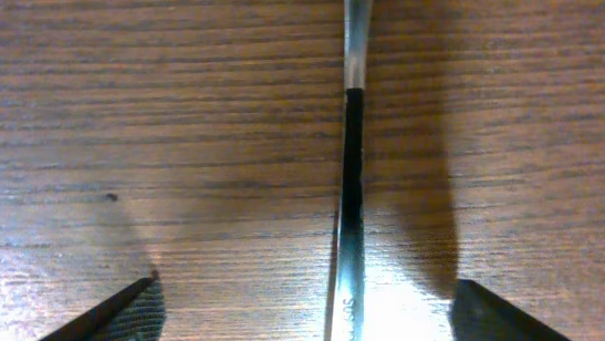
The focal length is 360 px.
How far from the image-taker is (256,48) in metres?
0.08

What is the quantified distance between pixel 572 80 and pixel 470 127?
26 millimetres

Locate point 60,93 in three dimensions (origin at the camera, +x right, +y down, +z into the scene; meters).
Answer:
(-0.056, -0.018, 0.081)

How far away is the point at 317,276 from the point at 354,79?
0.173ft

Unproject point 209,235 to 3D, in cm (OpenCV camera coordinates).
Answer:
(-2.4, 1.7, 9.3)

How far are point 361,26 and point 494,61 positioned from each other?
0.106 feet

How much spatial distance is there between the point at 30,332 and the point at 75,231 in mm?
36

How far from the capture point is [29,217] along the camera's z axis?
0.09 m

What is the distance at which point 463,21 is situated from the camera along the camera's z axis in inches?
3.12

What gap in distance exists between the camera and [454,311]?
0.09 metres

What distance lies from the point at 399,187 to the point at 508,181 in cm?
2.8

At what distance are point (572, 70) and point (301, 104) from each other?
0.06 meters

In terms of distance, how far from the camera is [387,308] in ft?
0.33

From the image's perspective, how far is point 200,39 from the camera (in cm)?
7.9

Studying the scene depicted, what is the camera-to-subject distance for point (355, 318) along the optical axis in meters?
0.10

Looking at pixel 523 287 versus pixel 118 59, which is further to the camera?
pixel 523 287

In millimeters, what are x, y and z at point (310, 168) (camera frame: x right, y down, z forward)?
(2, 0, 89)

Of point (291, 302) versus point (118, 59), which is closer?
point (118, 59)

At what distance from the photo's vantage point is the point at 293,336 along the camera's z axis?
0.341 ft

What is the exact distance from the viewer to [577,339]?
0.353 feet
